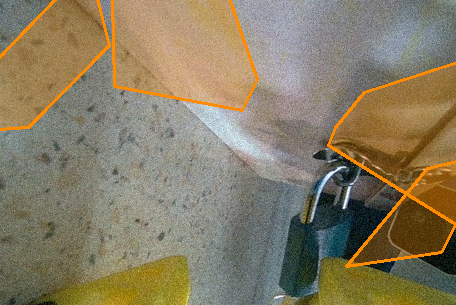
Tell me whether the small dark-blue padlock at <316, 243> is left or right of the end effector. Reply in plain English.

To bring the tool in line with the small dark-blue padlock at <316, 243>, nudge it right.

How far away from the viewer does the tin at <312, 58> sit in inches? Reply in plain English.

From the look of it, the tin at <312, 58> is 2 in from the camera.

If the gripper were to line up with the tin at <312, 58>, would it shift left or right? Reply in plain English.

The tin at <312, 58> is positioned to the gripper's right.

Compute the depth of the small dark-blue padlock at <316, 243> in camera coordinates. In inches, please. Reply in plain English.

The picture puts the small dark-blue padlock at <316, 243> at a depth of 4 in.

